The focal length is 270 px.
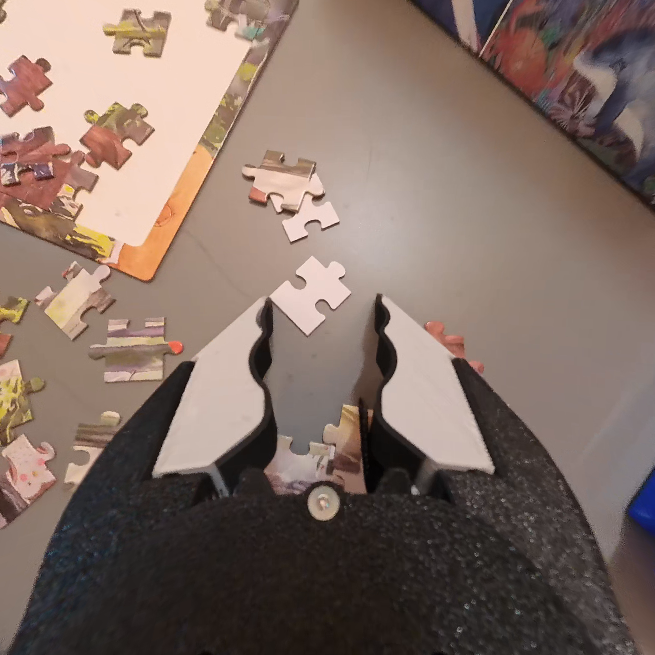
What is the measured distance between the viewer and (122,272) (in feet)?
0.52

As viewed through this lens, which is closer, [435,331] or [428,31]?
[435,331]

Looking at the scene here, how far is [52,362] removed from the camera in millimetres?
150

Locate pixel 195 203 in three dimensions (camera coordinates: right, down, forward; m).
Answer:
(-0.078, -0.074, 0.163)

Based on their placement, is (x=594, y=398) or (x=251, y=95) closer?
(x=594, y=398)

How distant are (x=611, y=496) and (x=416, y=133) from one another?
223 millimetres

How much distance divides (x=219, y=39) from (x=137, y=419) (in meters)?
0.24

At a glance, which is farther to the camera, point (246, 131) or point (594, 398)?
point (246, 131)

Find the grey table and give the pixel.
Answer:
(443, 177)

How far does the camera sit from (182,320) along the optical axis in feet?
0.50

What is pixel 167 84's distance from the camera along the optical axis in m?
0.17

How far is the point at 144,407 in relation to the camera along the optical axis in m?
0.07

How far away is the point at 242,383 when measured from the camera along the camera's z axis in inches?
3.27

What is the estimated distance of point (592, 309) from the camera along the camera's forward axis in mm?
152

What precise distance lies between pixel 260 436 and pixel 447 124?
0.20 metres

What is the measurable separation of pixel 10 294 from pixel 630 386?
34.3cm

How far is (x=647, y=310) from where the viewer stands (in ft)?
0.49

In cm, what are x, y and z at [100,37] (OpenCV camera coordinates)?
(-14.9, -19.0, 18.0)
